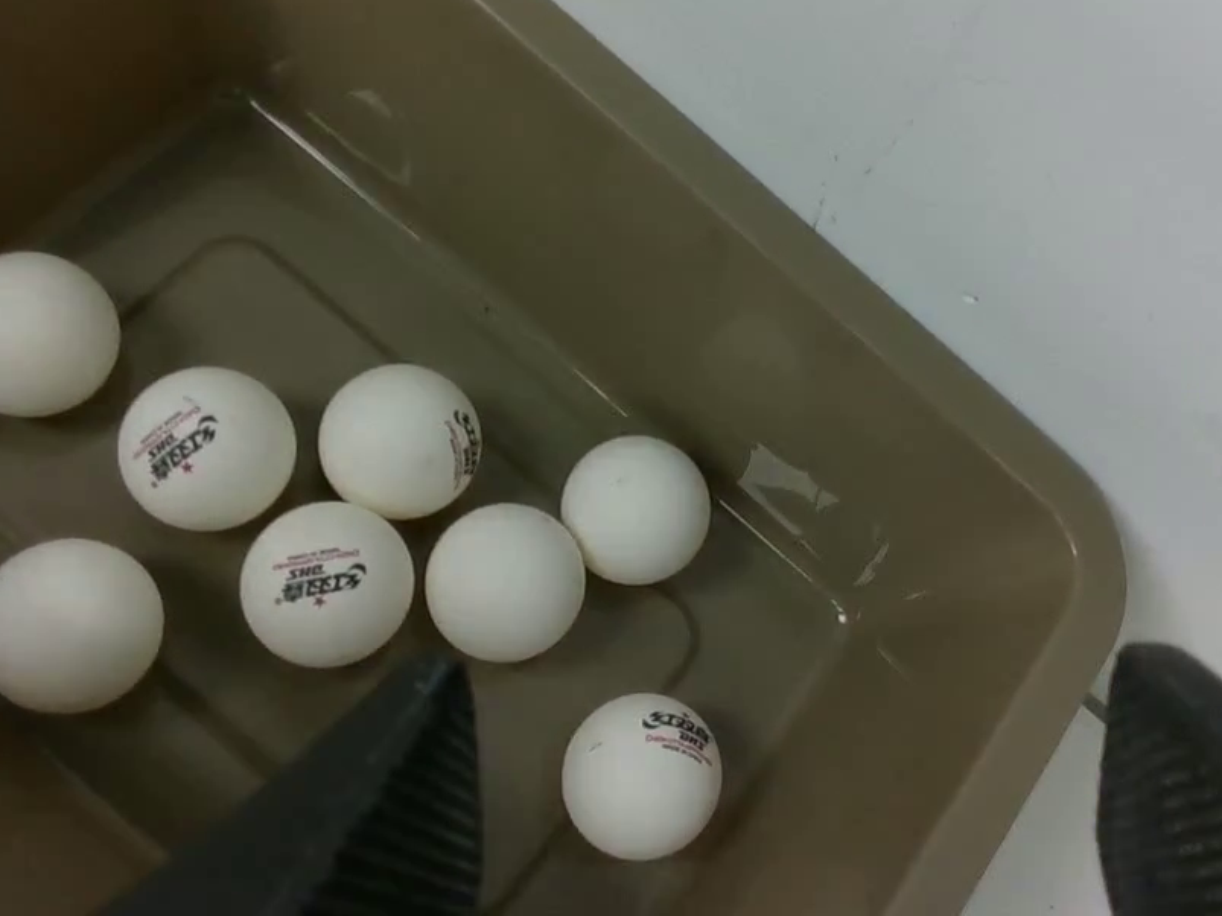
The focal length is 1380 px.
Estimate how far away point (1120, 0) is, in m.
0.230
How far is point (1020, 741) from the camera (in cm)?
28.6
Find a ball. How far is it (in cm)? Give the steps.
Position in the image: (25, 324)
Edge pixels: (27, 251), (27, 416)
Size in the image = 416 - 251 = 165 px
Real size ~ 3.7 cm
Depth = focal length * real size / size in the image = 1380 * 3.7 / 165 = 30.9 cm
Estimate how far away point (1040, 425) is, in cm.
32.3
